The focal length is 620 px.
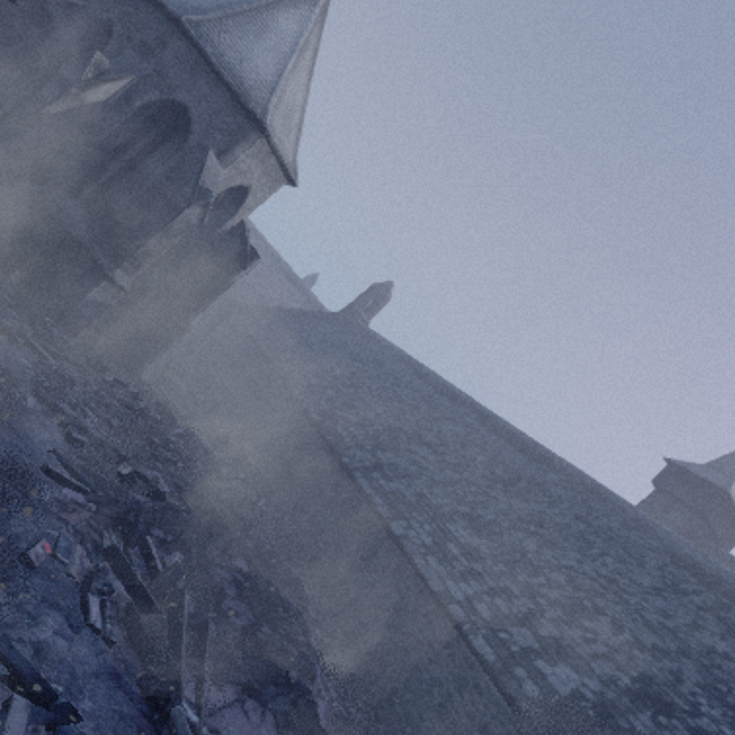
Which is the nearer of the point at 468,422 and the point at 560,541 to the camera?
the point at 560,541

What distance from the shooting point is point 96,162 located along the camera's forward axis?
16.2 meters

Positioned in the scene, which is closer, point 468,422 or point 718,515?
point 468,422

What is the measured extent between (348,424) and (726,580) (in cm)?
1429

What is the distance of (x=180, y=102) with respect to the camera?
15985 millimetres

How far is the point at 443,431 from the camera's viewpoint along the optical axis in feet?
85.4

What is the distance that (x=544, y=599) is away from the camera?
14.5 meters

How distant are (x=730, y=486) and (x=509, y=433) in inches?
537

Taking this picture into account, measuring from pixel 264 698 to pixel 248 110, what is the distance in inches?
532

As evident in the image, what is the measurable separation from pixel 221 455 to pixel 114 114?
10.2m

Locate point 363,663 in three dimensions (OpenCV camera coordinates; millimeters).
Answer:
(-44, 7034, 14374)

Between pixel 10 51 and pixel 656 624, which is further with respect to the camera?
pixel 10 51

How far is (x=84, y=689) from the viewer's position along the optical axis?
7142 millimetres

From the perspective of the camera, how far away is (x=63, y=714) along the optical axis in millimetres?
6312

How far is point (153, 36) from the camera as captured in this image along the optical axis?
15513 millimetres

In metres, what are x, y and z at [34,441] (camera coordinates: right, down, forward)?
(-5.64, 1.32, 11.09)

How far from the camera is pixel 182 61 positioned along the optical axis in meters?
15.7

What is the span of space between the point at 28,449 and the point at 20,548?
108 inches

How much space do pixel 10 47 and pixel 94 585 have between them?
13.7m

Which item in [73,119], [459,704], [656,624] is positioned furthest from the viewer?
[73,119]

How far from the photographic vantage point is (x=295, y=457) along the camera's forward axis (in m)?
24.1

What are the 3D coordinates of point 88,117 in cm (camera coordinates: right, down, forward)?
(-636, -570, 1539)

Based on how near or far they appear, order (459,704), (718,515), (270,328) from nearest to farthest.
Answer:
1. (459,704)
2. (718,515)
3. (270,328)
